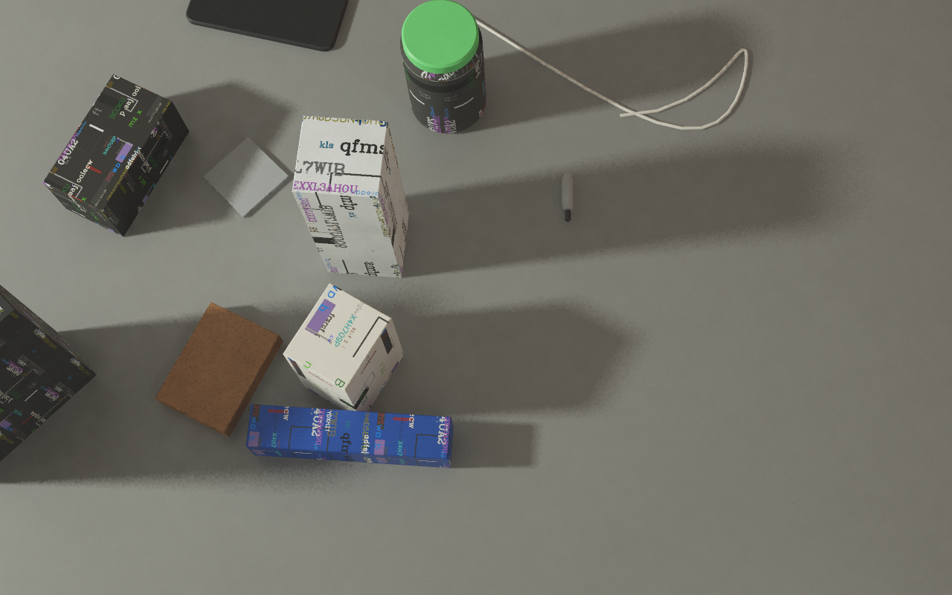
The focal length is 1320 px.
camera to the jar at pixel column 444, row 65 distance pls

Maybe 1.19 m.

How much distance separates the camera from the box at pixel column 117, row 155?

Its depth is about 1.26 m.

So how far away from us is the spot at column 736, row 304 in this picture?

It's about 1.26 m away.

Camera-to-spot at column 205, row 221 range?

1.31 m from the camera.

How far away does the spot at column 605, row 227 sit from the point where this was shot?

Estimated at 1.29 m.

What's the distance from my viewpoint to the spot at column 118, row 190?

1.25 m or so.

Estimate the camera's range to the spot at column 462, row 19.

Roughly 1.21 m.

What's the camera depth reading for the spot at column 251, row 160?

The camera is 1.32 m from the spot at column 251, row 160.

